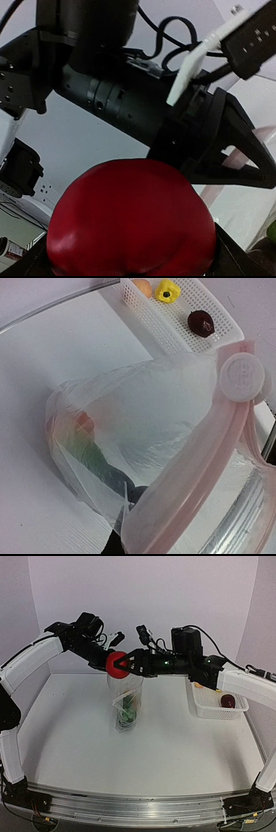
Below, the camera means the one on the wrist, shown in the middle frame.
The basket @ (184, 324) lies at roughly 54.5 cm from the camera.
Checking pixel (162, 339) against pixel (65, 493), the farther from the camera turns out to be pixel (162, 339).
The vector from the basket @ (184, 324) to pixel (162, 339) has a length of 15.8 cm.
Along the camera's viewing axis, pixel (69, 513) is 32.1 cm out.
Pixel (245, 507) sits 45.4 cm from the camera.
